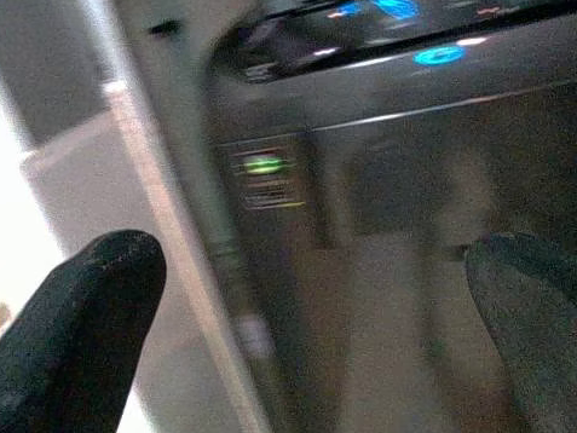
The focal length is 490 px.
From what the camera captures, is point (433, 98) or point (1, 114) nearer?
point (1, 114)

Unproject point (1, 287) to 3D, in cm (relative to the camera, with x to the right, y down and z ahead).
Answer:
(-20.7, 5.1, 35.2)

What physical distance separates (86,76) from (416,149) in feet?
0.93

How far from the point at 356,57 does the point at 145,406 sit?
341 millimetres

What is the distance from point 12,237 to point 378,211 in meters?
0.30

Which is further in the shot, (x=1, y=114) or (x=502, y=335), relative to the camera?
(x=1, y=114)

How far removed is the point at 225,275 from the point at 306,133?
0.18 metres

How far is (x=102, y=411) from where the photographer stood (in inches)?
2.87

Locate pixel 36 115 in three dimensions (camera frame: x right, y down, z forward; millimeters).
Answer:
(-173, -70, 334)

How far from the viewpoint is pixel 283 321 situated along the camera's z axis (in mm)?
560

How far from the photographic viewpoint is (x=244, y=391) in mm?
556

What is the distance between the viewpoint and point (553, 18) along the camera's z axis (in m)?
0.38

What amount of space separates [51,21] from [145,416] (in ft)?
1.04

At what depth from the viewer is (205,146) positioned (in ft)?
1.61

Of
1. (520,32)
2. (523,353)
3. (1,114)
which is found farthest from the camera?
(520,32)

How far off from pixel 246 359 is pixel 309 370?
0.08 m

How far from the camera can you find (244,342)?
0.55 metres

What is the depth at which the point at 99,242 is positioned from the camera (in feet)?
0.28

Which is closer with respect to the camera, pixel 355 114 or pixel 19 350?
pixel 19 350

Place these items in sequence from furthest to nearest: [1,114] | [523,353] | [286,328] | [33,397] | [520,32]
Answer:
[286,328] > [520,32] > [1,114] > [523,353] > [33,397]

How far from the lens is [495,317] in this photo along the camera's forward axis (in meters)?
0.09

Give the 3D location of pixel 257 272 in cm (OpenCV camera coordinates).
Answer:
(-3.4, 6.1, 53.5)

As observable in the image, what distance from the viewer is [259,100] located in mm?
445
